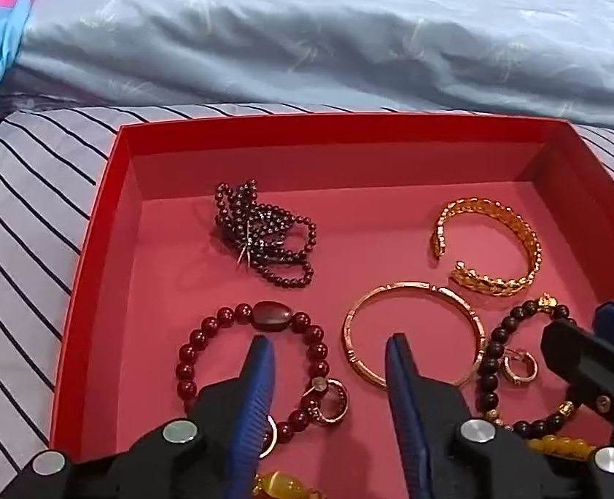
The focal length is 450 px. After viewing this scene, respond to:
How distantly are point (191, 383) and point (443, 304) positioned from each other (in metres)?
0.115

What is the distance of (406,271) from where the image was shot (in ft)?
0.679

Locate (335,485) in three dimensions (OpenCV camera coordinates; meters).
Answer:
(0.009, 0.086, 0.146)

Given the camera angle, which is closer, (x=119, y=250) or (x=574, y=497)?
(x=574, y=497)

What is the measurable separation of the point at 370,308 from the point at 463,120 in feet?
0.350

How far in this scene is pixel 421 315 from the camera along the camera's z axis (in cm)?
19.3

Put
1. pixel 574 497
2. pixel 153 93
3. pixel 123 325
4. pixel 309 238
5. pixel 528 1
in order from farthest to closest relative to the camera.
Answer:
pixel 528 1
pixel 153 93
pixel 309 238
pixel 123 325
pixel 574 497

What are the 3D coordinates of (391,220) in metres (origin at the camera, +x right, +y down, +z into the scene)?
(0.043, -0.015, 0.226)

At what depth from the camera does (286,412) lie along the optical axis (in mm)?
163

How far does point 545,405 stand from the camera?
16.3 centimetres

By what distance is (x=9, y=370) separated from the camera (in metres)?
0.164

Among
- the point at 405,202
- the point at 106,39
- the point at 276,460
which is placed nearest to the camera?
the point at 276,460

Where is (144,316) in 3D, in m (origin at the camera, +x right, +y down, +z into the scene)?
(-0.071, 0.030, 0.186)

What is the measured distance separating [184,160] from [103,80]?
0.208 metres

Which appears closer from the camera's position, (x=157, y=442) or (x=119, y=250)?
(x=157, y=442)

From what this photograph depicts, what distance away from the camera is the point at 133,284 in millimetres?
196

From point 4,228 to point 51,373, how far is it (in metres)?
0.101

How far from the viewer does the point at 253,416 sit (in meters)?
0.091

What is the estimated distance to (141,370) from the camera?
0.559 ft

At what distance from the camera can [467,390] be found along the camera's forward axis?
6.68 inches

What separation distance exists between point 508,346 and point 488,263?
46mm

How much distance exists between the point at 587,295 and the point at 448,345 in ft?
0.285

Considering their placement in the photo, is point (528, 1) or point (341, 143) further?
point (528, 1)
